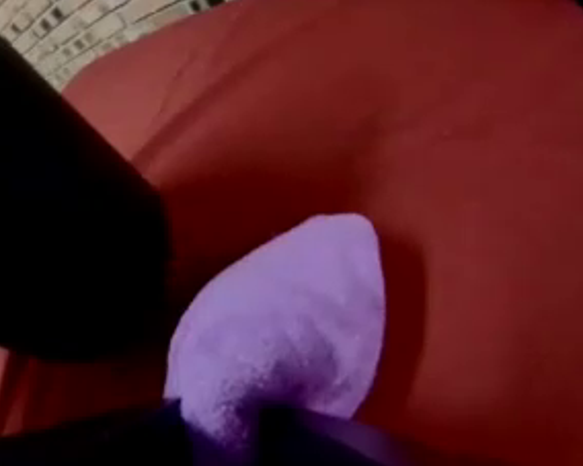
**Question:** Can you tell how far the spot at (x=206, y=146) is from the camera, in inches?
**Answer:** Around 8.9 inches.

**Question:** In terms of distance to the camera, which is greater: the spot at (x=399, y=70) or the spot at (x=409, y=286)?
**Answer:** The spot at (x=399, y=70).

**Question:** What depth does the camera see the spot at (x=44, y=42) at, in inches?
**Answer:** Around 28.0 inches.

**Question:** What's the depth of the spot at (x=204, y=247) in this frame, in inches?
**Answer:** Around 6.9 inches.

